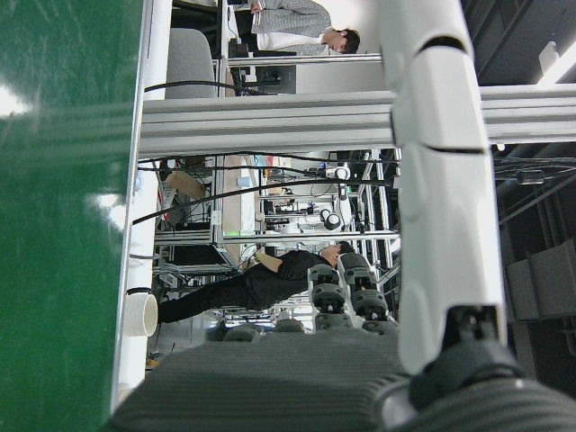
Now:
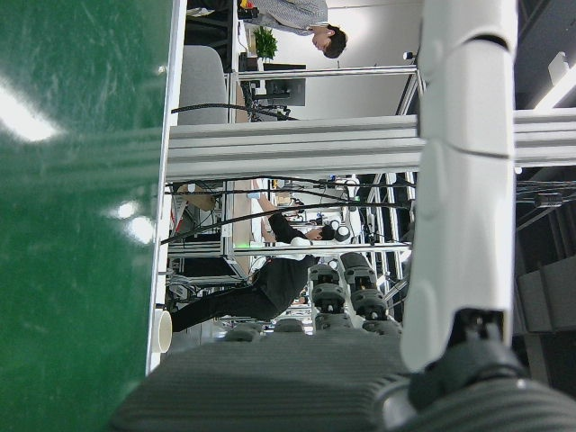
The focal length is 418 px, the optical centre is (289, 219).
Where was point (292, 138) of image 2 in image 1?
[275, 112]
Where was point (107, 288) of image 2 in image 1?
[69, 252]
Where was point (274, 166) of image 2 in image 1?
[257, 141]
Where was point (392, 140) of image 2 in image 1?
[378, 115]
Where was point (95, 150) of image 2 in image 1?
[54, 104]
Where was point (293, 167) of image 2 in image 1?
[278, 142]
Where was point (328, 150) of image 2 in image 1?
[311, 125]
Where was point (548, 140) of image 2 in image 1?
[535, 116]
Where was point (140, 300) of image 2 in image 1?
[109, 269]
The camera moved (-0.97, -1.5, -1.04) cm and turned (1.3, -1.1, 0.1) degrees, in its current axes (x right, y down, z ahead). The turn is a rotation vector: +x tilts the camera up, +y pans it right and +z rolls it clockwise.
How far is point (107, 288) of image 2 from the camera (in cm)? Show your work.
Match in image 1: (69, 252)
Lens distortion: small
With the camera's turn undone = (69, 252) rotated by (-1.3, 1.1, -0.1) degrees = (79, 262)
Shift in x = 79 − 107 = -28 px
Pixels from centre = 79 − 289 = -210 px
Depth = (focal length × move right − pixels from centre × move ahead) ÷ shift = (418 × (-0.97) − (-210) × (-1.04)) ÷ (-28) = (-405.46 − 218.4) ÷ (-28) = -623.86 ÷ (-28) = 22.3 cm
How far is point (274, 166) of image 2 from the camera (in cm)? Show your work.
Match in image 1: (257, 141)
Lens distortion: small
With the camera's turn undone = (257, 141) rotated by (-1.3, 1.1, -0.1) degrees = (265, 151)
Shift in y = 151 − 166 = -15 px
Pixels from centre = 151 − 219 = -68 px
Depth = (focal length × move down − pixels from centre × move ahead) ÷ shift = (418 × (-1.5) − (-68) × (-1.04)) ÷ (-15) = (-627 − 70.72) ÷ (-15) = -697.72 ÷ (-15) = 46.5 cm
